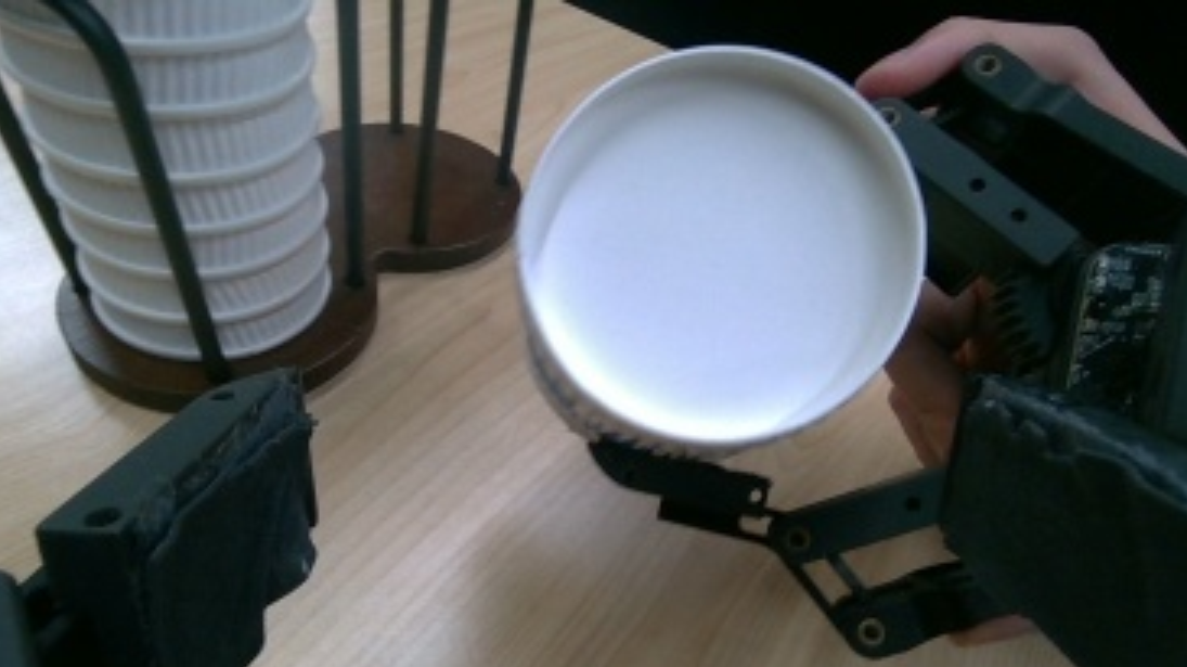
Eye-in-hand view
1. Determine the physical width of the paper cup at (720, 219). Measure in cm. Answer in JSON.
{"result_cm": 5.7}
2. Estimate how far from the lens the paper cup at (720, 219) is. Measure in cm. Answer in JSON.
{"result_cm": 10.6}
